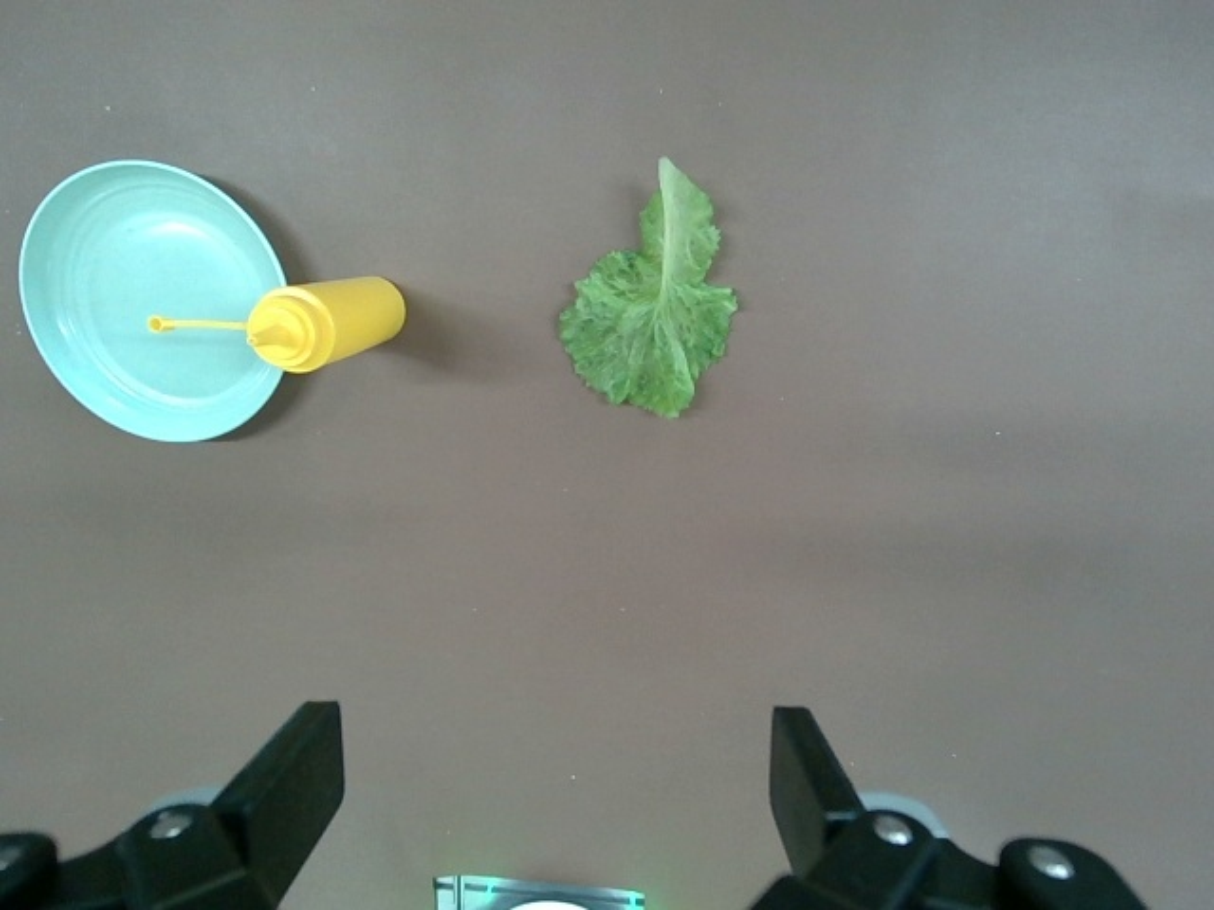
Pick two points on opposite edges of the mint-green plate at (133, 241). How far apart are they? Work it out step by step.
True size: about 19.8 cm
Edges: (142, 435), (159, 163)
Size in the image = sqrt((159 - 142)^2 + (435 - 163)^2) = 273 px
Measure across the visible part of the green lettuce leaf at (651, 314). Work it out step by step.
True size: about 14.2 cm
Edges: (599, 391), (714, 224)
Size in the image = sqrt((714 - 599)^2 + (391 - 224)^2) = 203 px
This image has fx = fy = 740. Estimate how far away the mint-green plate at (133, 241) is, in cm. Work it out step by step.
Depth = focal length * true size / size in the image = 740 * 19.8 / 273 = 53.7 cm
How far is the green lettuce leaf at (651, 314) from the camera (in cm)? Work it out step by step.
Depth = focal length * true size / size in the image = 740 * 14.2 / 203 = 51.8 cm
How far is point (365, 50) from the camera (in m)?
0.49
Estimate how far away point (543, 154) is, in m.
0.51
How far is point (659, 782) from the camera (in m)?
0.64
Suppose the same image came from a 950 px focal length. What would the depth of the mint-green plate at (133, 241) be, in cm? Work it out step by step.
Depth = focal length * true size / size in the image = 950 * 19.8 / 273 = 68.9 cm
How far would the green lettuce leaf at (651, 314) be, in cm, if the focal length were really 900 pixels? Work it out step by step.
Depth = focal length * true size / size in the image = 900 * 14.2 / 203 = 63.0 cm
